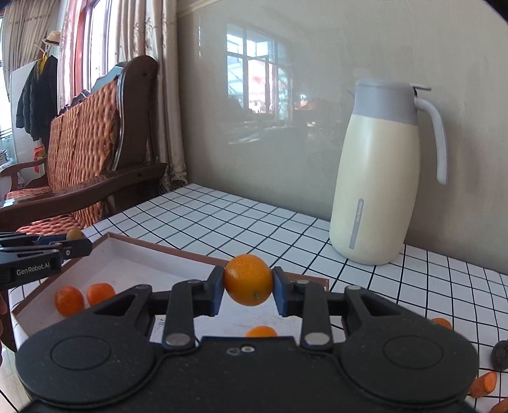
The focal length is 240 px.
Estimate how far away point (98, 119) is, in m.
0.616
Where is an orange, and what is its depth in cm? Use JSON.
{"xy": [247, 277], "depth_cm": 12.9}
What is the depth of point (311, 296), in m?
0.083
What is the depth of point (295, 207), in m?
0.540
